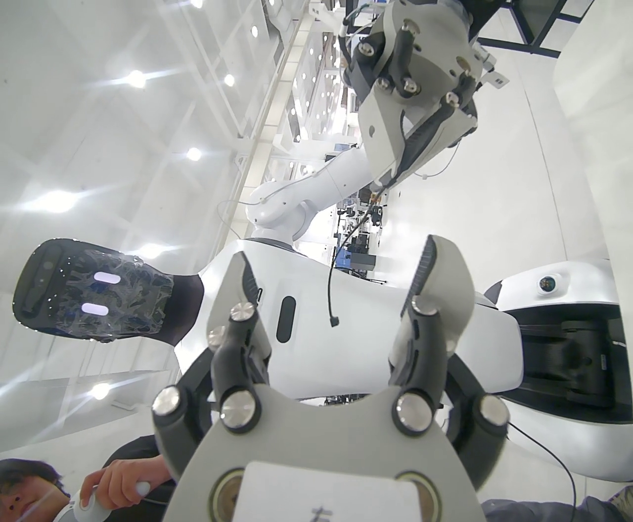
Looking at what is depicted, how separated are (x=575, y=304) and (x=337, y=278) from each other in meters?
0.658

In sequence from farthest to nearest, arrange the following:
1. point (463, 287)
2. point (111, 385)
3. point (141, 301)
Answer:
1. point (111, 385)
2. point (141, 301)
3. point (463, 287)

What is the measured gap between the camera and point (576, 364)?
0.624 metres

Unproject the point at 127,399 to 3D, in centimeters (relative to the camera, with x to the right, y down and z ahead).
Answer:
(-368.1, 276.3, 398.6)

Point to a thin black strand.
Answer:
(329, 297)

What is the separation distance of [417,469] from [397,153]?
0.386ft

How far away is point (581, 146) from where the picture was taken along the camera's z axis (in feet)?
1.052

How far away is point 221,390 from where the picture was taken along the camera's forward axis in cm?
6.1

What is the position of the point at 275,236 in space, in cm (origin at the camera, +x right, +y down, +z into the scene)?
(-10.2, -2.9, 49.4)

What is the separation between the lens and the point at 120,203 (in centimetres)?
329.9

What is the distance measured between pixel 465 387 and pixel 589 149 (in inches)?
17.31

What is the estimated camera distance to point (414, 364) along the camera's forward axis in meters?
0.069

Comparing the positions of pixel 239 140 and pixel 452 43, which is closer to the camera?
pixel 452 43

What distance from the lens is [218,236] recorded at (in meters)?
4.955

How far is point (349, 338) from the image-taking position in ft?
1.340

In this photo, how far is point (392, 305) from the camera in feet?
1.505

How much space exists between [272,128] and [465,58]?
5.537 metres

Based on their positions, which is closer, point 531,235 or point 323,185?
point 323,185
